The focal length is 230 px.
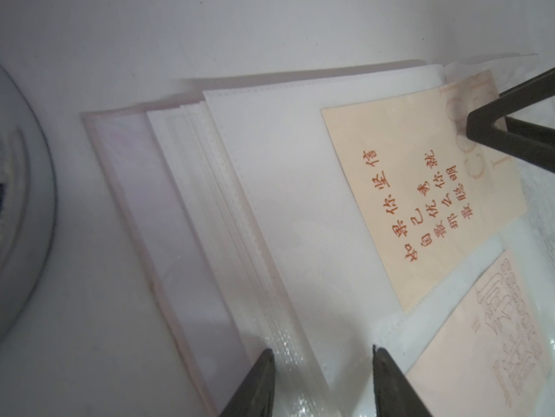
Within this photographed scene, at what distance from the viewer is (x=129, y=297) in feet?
0.320

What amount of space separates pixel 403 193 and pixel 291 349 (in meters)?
0.099

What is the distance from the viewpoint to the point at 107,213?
0.322 feet

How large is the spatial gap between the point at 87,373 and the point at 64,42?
12.1cm

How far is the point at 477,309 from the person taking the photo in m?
0.137

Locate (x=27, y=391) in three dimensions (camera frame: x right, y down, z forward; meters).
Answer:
(-0.082, 0.057, 0.085)

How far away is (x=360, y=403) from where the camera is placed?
0.110 m

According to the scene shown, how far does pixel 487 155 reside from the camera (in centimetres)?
16.0

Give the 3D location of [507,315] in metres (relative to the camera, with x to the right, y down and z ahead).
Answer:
(0.161, 0.070, 0.146)

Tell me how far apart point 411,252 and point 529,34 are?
344mm

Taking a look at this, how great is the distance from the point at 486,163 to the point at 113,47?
0.766 ft

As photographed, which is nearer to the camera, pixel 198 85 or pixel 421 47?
pixel 198 85

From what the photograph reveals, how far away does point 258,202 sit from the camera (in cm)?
10.6

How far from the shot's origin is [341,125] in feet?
0.403

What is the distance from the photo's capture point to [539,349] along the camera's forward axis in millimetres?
154

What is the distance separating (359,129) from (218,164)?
0.257 ft

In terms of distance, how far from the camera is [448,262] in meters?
0.134

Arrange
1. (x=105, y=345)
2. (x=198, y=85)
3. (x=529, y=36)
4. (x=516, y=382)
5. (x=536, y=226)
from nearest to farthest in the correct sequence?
(x=105, y=345), (x=198, y=85), (x=516, y=382), (x=536, y=226), (x=529, y=36)

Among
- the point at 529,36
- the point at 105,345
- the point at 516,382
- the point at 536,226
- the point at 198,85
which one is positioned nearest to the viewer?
the point at 105,345

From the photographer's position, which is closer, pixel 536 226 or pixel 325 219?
pixel 325 219

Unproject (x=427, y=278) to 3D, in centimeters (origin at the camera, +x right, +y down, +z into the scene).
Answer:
(8.8, 3.8, 12.7)

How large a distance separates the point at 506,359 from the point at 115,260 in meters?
0.233

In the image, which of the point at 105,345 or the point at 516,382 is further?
the point at 516,382
